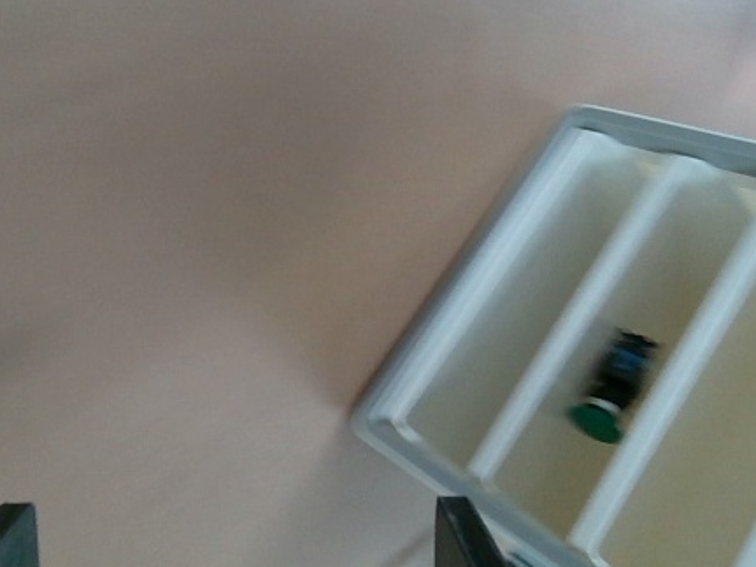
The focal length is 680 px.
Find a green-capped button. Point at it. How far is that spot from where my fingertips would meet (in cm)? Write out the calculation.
Where the fingertips would meet: pixel (239, 515), depth ≈ 16.4 cm
Green-capped button: pixel (602, 394), depth ≈ 47.7 cm
Forward = object depth - fingertip depth = 47.7 - 16.4 = 31.3 cm
Right of the fingertips ≈ 23.6 cm
Down from the fingertips ≈ 3.3 cm
Total distance = √(forward² + right² + down²) = √(31.3² + 23.6² + 3.3²) = 39.3 cm
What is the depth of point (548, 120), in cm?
48.1
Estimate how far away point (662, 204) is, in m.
0.442
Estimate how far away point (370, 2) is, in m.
0.324
